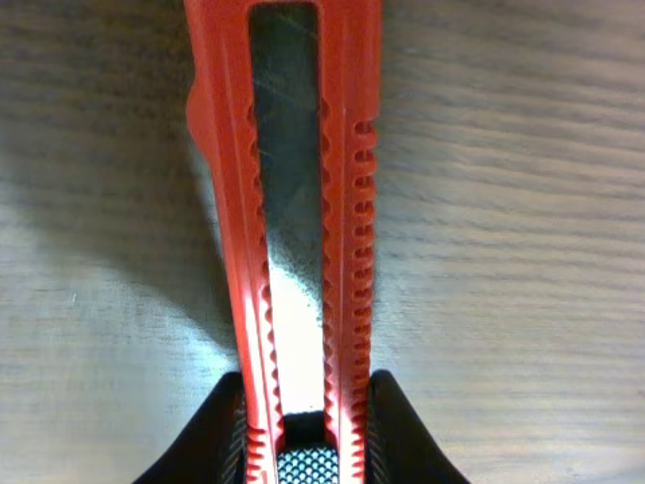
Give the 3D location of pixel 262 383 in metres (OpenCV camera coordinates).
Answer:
(-0.010, 0.024, 0.074)

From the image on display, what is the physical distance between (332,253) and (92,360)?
6.8cm

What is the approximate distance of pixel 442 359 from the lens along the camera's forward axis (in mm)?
118

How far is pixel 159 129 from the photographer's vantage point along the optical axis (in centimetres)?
7.0

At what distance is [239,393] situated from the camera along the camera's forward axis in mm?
83

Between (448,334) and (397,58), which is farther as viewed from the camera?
(448,334)

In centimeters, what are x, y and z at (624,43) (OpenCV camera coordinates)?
(5.1, -3.4, 7.7)

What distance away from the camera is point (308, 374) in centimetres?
7.8

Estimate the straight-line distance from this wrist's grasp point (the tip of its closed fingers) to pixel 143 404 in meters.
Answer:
0.041

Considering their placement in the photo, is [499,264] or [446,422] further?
[446,422]

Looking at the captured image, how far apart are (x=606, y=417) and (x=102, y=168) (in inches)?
6.69

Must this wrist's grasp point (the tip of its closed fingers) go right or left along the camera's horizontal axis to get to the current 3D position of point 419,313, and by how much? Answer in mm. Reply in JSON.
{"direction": "right", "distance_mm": 30}

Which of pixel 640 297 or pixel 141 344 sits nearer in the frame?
pixel 141 344

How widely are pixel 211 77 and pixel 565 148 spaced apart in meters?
0.070

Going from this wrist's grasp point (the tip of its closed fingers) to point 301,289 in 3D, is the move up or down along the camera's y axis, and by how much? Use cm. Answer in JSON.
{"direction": "up", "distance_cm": 2.6}

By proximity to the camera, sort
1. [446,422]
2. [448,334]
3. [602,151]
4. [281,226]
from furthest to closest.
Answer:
[446,422], [448,334], [602,151], [281,226]

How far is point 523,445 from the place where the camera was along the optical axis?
0.152 meters

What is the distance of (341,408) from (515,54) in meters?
0.068

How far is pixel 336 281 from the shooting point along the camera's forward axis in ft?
0.218

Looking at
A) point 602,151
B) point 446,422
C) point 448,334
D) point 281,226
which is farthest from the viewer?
point 446,422

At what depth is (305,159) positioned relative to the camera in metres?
0.062

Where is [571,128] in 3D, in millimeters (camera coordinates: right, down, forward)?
(47, -21, 85)

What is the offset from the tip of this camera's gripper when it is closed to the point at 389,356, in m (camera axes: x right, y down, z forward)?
(0.023, -0.004, 0.018)

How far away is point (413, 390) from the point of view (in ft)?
0.404

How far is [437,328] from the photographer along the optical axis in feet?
0.361

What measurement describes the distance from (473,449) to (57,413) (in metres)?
0.127

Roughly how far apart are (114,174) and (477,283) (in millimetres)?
81
